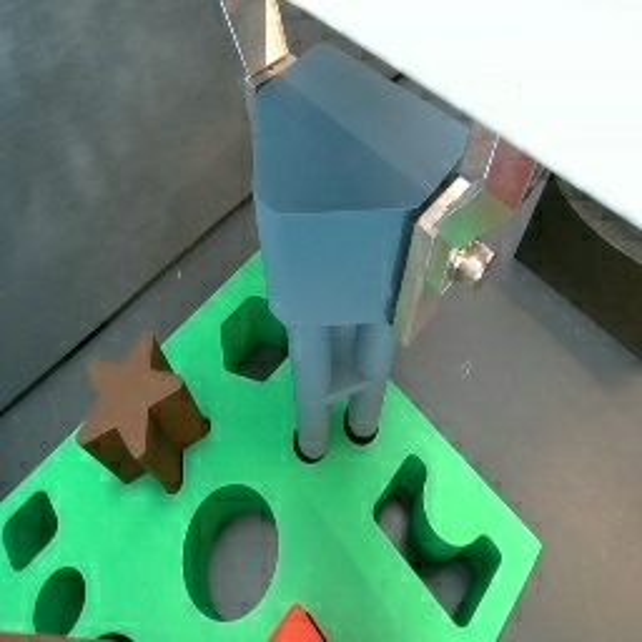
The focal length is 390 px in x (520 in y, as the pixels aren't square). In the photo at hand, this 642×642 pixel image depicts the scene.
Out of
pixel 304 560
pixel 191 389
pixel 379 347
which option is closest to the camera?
pixel 379 347

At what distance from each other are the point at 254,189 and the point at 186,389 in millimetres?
112

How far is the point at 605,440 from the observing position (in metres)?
0.278

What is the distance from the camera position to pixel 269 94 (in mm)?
139

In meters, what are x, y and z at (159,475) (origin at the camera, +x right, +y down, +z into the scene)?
(-0.081, 0.059, 0.204)

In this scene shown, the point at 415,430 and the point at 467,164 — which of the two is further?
the point at 415,430

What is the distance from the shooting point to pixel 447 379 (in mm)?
303

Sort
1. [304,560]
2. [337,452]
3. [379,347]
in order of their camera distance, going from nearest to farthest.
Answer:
1. [379,347]
2. [304,560]
3. [337,452]

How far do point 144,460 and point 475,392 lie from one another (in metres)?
0.232

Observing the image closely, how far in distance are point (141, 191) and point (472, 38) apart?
0.330m

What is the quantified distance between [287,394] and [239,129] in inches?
8.76

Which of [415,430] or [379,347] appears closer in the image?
[379,347]

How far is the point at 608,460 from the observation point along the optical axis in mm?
272

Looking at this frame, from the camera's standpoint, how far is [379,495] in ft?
0.728

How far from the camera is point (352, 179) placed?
12.0 centimetres

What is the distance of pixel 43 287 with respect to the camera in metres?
0.312

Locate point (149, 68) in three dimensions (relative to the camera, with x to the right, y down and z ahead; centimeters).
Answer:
(-14.1, -16.5, 33.5)

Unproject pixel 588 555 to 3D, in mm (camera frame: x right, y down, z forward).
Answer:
(175, 111, 248)

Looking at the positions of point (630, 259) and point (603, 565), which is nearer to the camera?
point (603, 565)

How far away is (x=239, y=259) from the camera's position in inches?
14.26

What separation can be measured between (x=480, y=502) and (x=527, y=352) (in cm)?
13.3

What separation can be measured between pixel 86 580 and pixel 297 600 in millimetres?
114

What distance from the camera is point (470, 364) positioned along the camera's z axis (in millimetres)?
307
